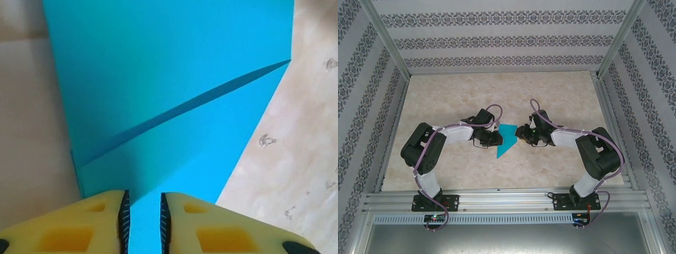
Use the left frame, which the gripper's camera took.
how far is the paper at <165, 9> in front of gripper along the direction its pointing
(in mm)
Approximately 24mm.
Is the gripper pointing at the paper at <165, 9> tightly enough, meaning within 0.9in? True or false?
False.
